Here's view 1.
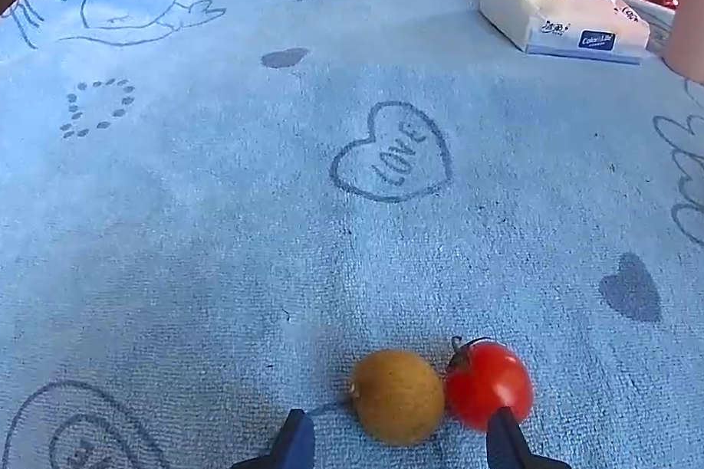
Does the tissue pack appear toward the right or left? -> right
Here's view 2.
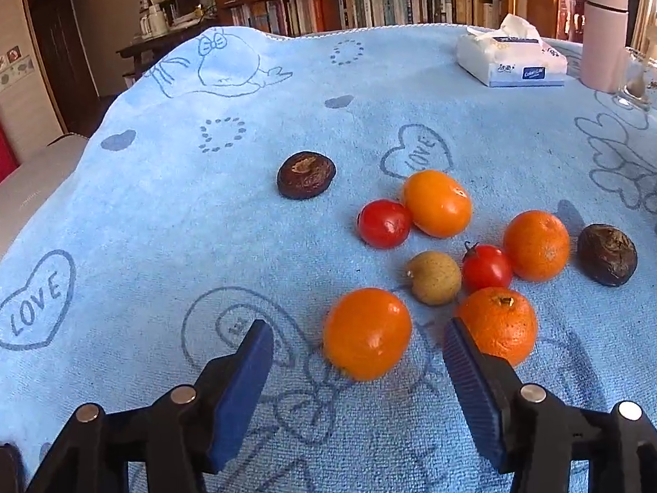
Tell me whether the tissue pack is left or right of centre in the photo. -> right
